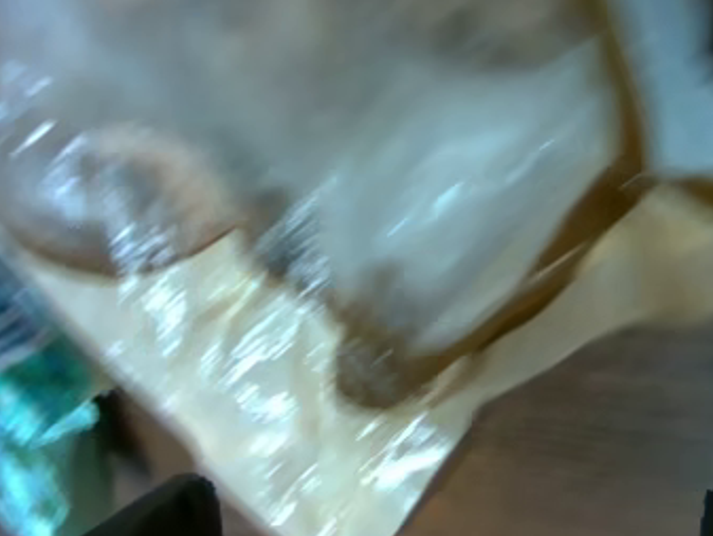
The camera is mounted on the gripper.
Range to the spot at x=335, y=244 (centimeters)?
10.8
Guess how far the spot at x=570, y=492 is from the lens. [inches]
5.2
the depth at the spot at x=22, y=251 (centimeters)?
15.0
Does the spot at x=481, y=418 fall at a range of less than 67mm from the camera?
no
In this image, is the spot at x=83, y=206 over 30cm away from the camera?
no
